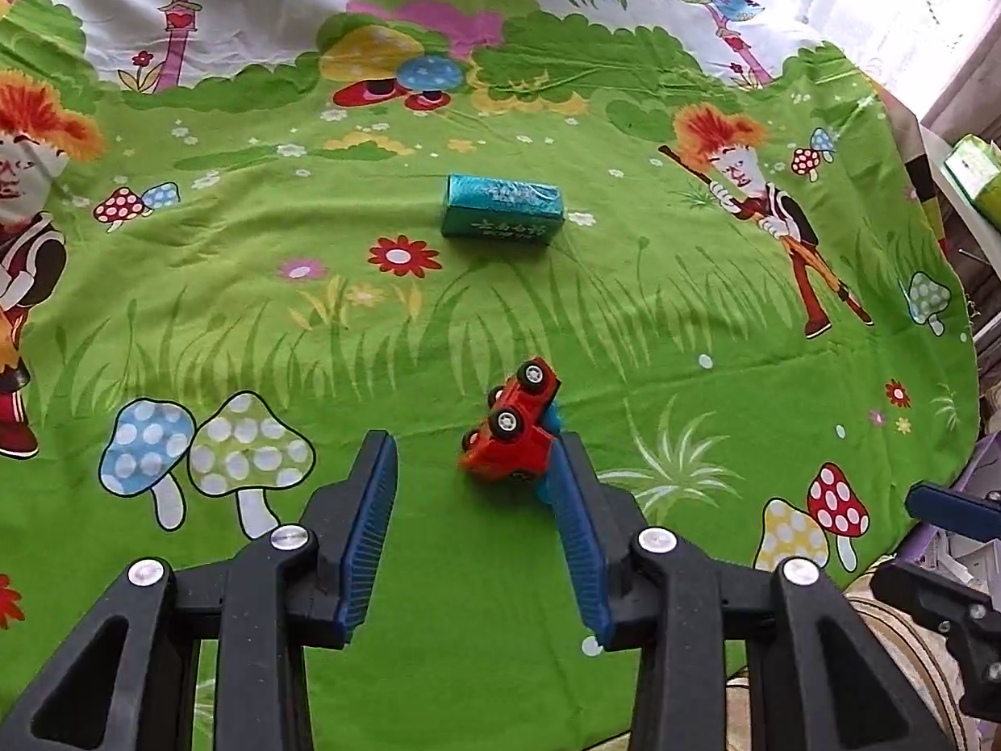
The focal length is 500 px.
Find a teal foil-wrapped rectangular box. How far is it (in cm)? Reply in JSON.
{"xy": [502, 209], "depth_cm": 28.0}
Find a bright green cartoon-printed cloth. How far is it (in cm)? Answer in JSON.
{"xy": [170, 253], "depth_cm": 25.6}
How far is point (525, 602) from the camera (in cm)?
18.6
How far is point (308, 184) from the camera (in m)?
0.307
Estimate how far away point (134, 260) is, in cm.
24.4
